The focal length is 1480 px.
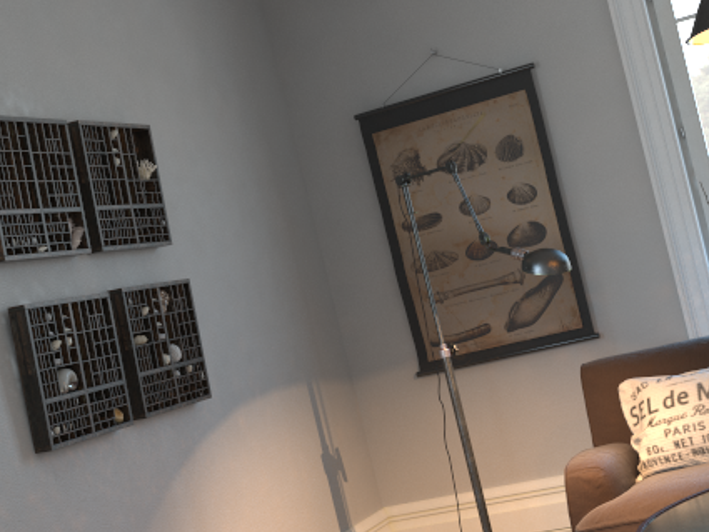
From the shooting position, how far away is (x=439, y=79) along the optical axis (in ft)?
20.2

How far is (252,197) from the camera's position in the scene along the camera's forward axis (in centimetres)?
585

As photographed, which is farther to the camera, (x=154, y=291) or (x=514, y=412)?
(x=514, y=412)

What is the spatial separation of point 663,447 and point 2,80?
249cm

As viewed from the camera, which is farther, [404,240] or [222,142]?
[404,240]

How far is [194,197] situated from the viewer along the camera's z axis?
17.6ft

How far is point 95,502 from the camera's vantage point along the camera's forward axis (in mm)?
4304

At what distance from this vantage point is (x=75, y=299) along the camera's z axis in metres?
4.32

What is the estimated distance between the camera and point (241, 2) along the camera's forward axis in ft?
20.4

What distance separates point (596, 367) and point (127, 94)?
1947 mm

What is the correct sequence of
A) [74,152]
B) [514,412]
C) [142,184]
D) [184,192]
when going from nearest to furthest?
[74,152], [142,184], [184,192], [514,412]

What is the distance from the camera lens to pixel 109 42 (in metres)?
5.05

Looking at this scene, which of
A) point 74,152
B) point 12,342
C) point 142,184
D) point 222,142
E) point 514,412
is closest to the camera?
point 12,342

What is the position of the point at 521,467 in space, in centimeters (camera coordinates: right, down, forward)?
(69, 84, 613)

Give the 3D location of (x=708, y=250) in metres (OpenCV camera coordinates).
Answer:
(1.39, -0.06, 5.88)

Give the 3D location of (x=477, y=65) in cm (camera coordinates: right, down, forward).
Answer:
(50, -82, 610)

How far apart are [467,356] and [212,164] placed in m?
1.38

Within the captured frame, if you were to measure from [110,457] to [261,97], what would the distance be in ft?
7.15

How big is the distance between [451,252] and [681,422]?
1435mm

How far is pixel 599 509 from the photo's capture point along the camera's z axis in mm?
4774

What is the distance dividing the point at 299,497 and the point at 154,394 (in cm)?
115

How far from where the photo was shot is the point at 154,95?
5269 millimetres

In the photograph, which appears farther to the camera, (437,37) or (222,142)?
(437,37)
